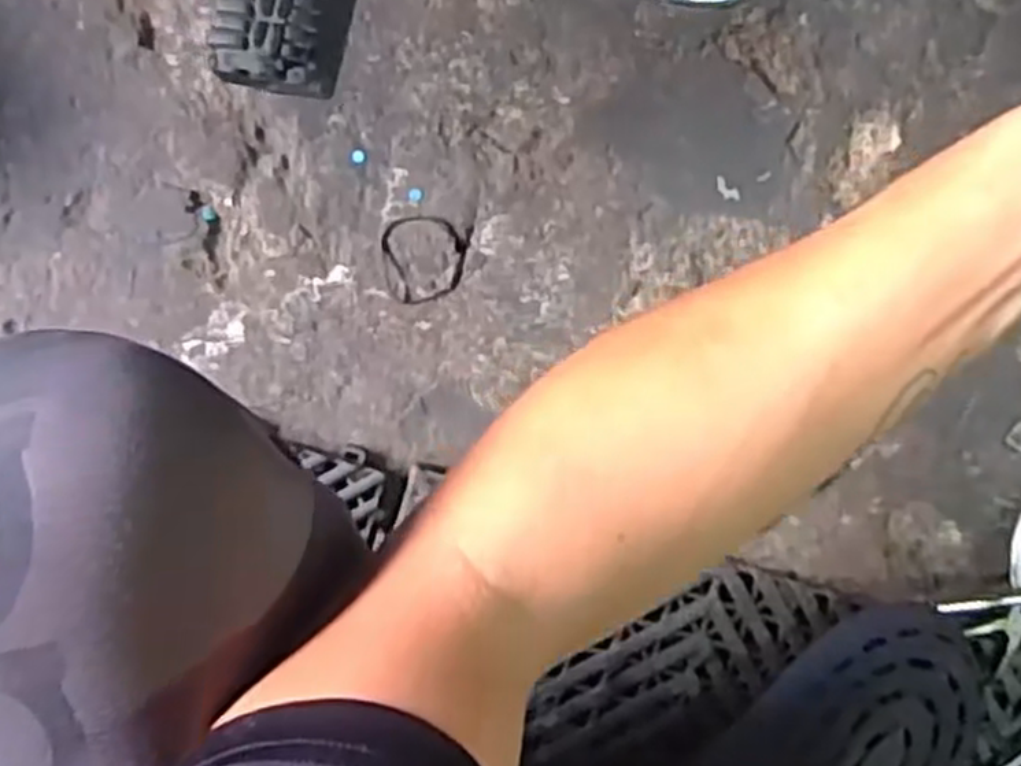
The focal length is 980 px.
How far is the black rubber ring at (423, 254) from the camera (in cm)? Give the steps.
Endpoints: (419, 214), (419, 306)
Real span ≈ 6.0 cm
Span in pixels = 306 - 214 = 92 px
Distance from the camera = focal length * real span / span in pixels = 980 * 6.0 / 92 = 63.9 cm
